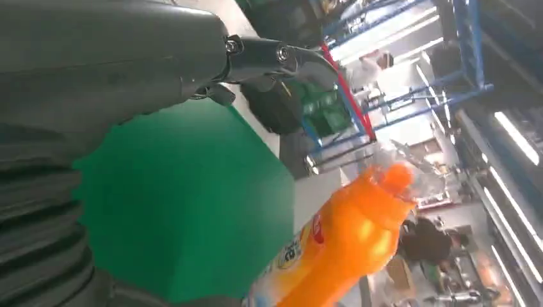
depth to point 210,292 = 52 cm.
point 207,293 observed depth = 52 cm.
